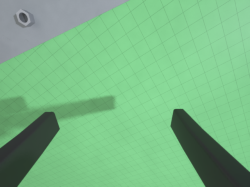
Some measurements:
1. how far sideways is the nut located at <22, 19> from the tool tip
Relative to the jaws, the side-to-side position of the nut located at <22, 19> is 9.8 cm to the left.
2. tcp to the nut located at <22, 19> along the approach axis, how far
The gripper's remaining advance to be level with the nut located at <22, 19> is 5.8 cm.
